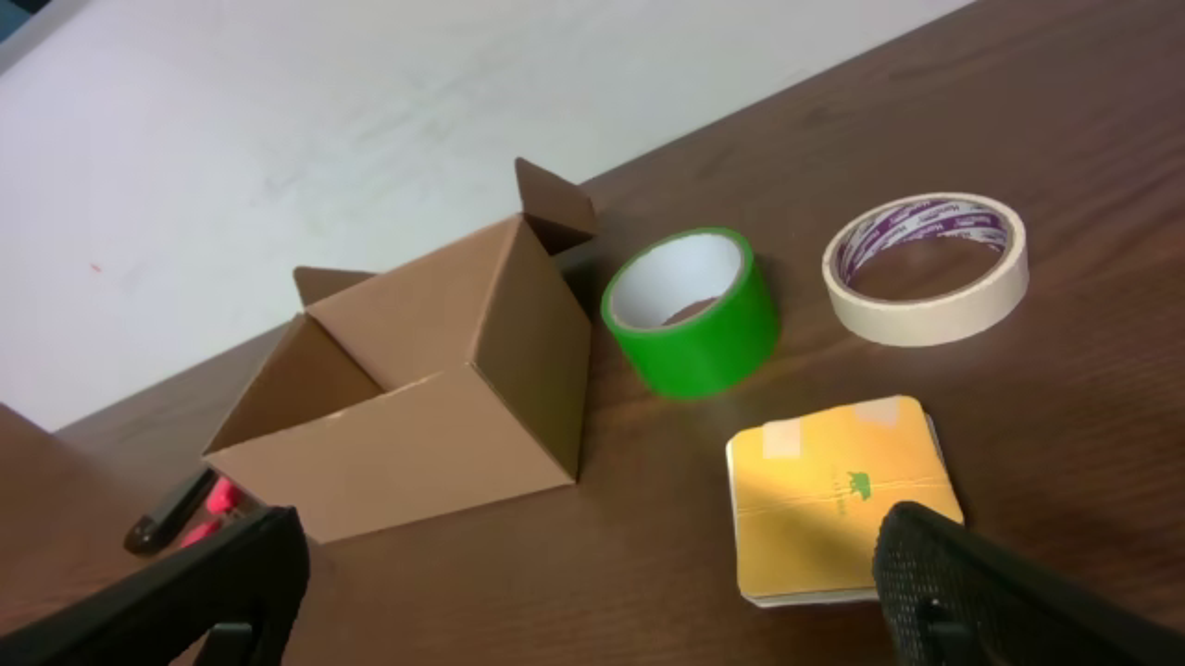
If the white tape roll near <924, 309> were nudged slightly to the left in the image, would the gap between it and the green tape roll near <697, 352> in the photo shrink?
yes
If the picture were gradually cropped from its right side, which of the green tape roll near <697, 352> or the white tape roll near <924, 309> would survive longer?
the green tape roll
